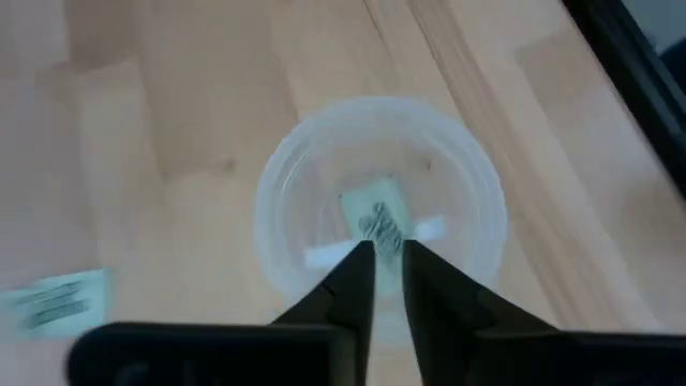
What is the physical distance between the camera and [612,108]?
0.644 feet

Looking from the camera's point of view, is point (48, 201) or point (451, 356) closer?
point (451, 356)

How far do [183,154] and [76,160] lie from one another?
2.75 inches

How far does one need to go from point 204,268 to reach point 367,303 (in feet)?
0.485

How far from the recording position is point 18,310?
0.628 ft

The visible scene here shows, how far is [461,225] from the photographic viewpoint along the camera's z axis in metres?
0.183

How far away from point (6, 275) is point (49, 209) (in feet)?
0.139

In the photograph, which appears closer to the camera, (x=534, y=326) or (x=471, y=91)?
(x=534, y=326)

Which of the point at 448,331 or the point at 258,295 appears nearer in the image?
the point at 448,331

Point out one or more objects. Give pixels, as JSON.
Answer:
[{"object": "wide clear plastic container", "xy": [381, 204]}]

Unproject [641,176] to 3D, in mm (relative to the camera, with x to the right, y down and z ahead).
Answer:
(161, -11, 187)

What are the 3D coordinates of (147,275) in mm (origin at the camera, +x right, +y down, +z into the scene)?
(-112, 44, 194)

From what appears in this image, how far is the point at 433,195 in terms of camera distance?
186mm

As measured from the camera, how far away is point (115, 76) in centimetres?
22.5

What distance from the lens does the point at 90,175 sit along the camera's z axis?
0.211m

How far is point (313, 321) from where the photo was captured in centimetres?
5.9

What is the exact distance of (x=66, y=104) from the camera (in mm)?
223

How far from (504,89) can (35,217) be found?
0.291 meters
